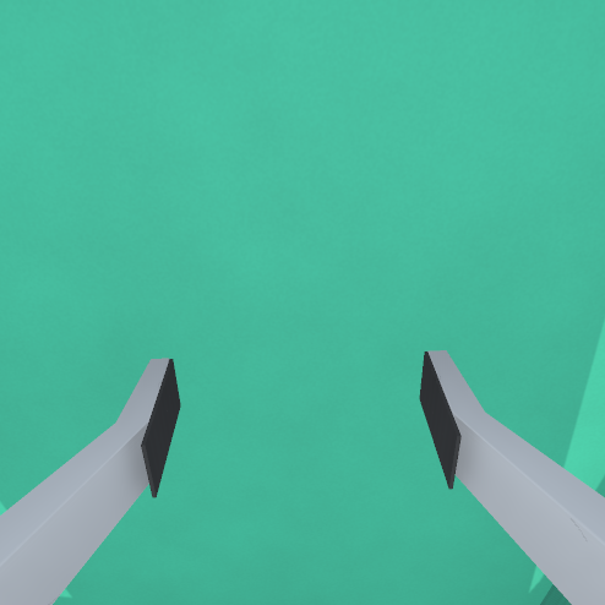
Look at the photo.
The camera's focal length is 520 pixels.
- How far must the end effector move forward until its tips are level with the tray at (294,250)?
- Roughly 0.8 cm.
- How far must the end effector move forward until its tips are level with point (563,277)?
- Roughly 0.7 cm.
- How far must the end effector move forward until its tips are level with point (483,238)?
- Roughly 0.7 cm.
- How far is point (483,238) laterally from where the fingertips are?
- Roughly 3.8 cm right for point (483,238).
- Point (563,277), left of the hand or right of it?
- Should be right.
